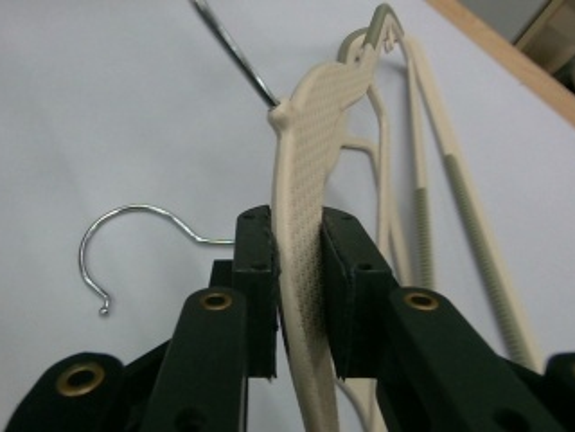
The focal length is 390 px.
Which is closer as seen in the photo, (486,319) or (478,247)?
(486,319)

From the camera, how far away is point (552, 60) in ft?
5.002

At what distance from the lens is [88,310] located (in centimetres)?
14.5

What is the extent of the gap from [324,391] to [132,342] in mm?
90

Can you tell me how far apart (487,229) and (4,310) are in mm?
233

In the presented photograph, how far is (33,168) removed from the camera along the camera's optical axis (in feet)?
0.561

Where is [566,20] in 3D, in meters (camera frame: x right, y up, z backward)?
(0.792, 0.555, -1.164)

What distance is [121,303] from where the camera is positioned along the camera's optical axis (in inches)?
5.90

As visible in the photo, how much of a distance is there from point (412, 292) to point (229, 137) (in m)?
0.161

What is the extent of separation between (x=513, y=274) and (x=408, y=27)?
226 mm

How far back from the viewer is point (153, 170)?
0.189 m

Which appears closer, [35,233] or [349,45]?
[35,233]

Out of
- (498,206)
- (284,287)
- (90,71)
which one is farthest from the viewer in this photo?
(498,206)

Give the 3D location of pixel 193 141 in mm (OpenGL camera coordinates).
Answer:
(-51, 40, -206)

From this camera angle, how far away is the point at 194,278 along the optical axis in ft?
0.539

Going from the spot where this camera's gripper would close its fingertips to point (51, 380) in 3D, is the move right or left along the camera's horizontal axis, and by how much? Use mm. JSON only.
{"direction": "left", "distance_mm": 34}

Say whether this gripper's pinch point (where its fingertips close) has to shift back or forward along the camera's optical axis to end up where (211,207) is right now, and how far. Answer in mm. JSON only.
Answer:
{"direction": "forward", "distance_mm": 73}

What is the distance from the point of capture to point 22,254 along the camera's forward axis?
14.9cm

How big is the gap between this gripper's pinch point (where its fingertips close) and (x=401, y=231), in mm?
112

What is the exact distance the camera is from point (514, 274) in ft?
0.703

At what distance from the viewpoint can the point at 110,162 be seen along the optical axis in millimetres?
184

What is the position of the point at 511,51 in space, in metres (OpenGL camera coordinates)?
(0.225, 0.166, -0.409)

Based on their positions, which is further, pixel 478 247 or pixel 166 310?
pixel 478 247

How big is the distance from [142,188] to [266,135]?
0.077 metres

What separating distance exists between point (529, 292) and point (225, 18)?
0.839ft

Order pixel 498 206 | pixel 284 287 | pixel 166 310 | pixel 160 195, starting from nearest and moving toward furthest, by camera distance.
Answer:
1. pixel 284 287
2. pixel 166 310
3. pixel 160 195
4. pixel 498 206

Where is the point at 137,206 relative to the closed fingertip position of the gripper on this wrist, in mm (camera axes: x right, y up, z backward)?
(-69, 11, -61)
